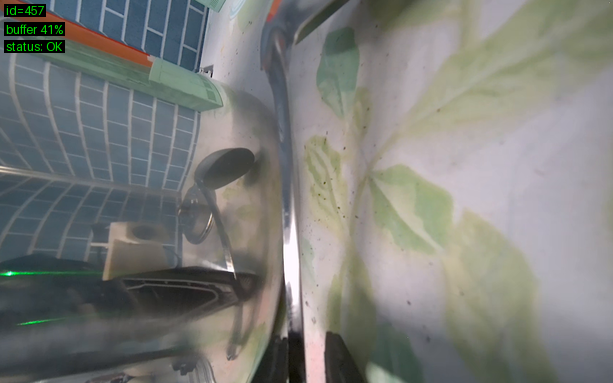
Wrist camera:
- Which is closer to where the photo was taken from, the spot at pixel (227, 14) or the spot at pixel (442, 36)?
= spot at pixel (442, 36)
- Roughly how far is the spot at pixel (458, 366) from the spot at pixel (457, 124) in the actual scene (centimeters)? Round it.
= 6
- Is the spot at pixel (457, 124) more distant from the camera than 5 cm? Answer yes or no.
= yes
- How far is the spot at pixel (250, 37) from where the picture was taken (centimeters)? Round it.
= 27
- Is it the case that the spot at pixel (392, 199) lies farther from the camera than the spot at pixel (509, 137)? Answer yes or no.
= yes
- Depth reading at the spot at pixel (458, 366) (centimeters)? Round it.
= 6
